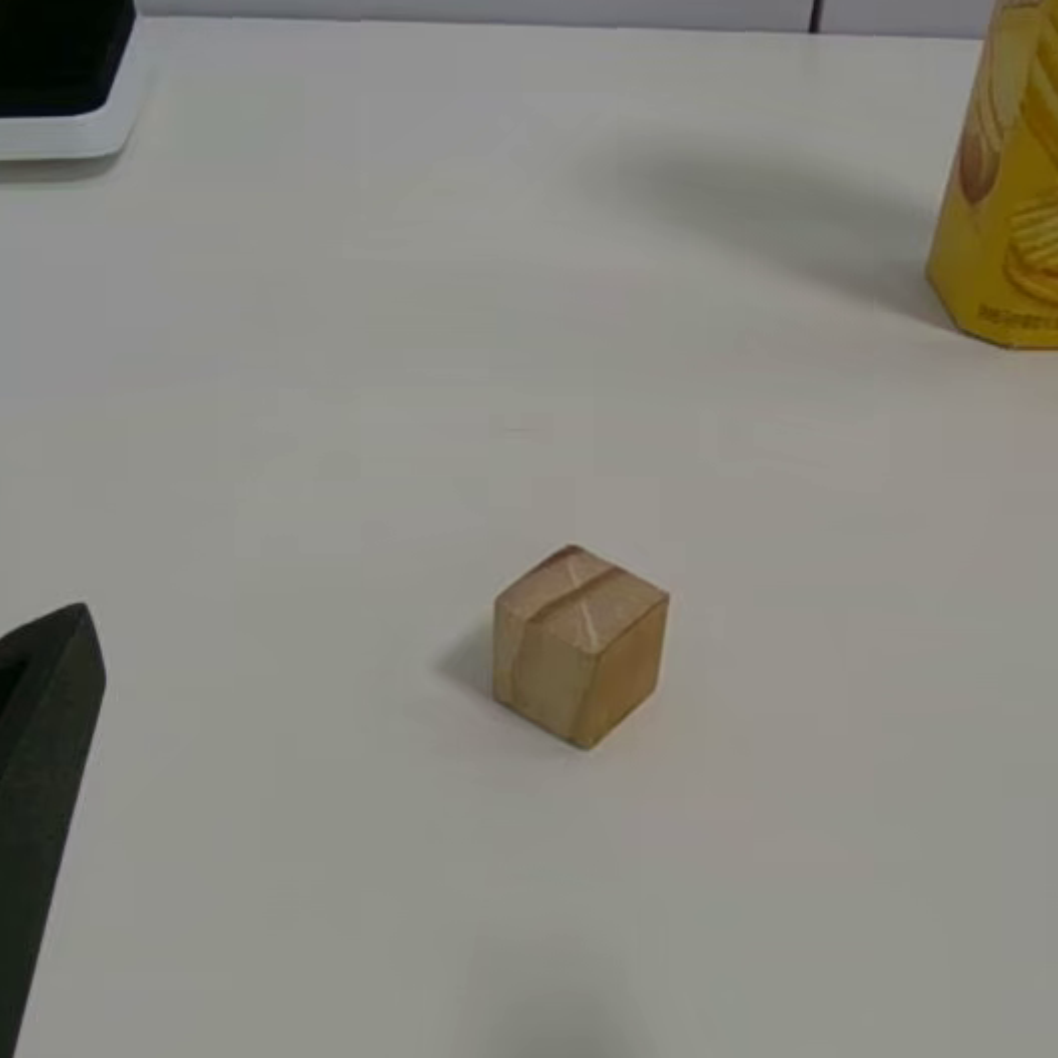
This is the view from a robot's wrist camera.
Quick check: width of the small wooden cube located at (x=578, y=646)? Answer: About 1.5 in.
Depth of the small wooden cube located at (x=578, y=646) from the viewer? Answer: About 9.4 in.
